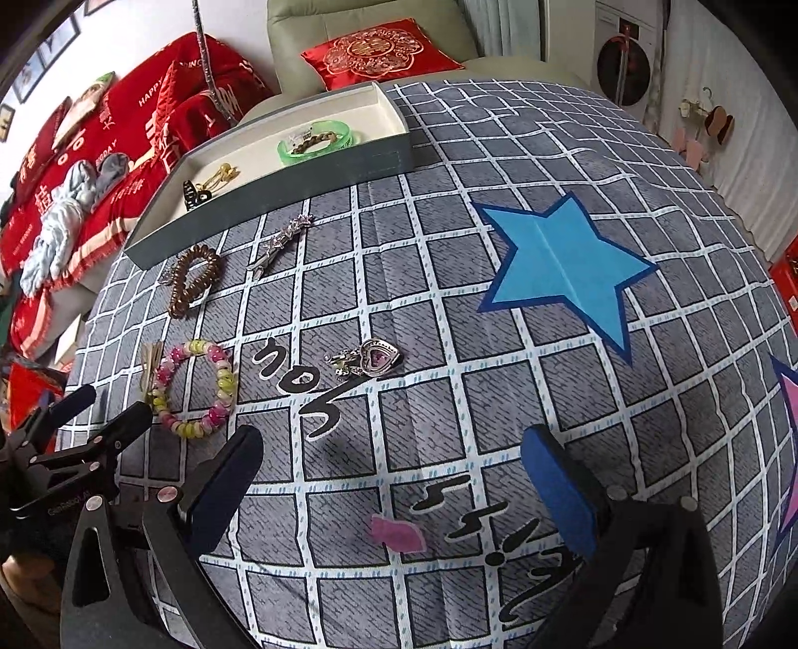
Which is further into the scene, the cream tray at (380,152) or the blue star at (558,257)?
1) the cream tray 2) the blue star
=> 1)
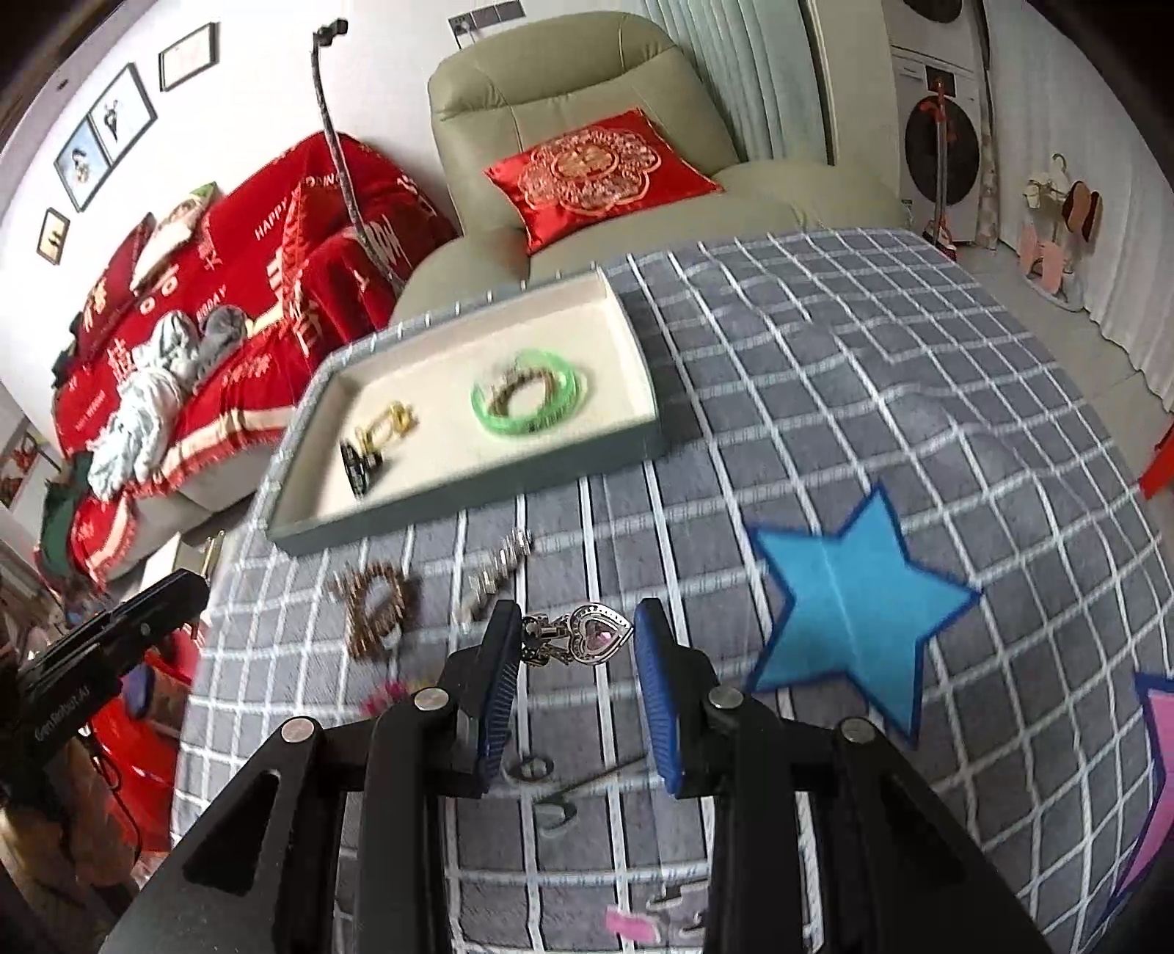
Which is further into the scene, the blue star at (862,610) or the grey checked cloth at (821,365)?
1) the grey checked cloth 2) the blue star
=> 1)
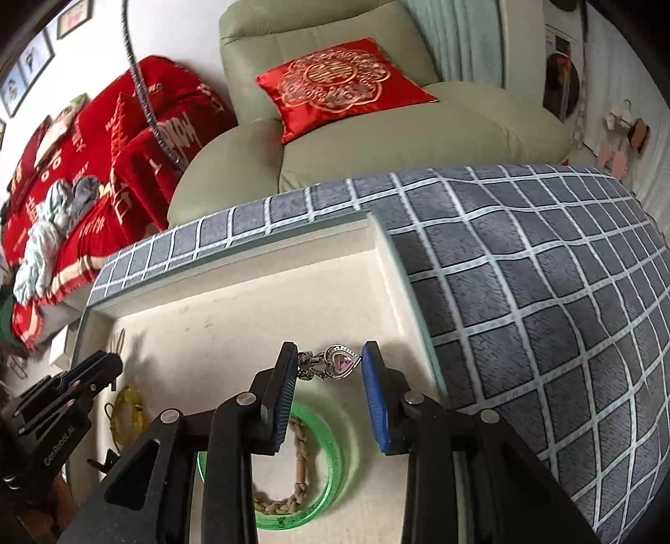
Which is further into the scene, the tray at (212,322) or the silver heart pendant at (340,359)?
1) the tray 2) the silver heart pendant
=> 1)
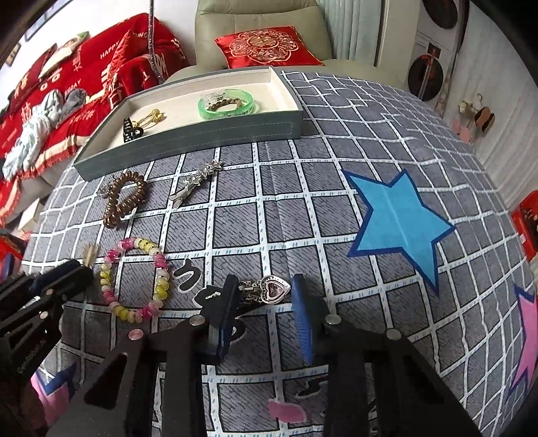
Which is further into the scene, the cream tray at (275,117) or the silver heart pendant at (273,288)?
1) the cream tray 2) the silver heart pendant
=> 1)
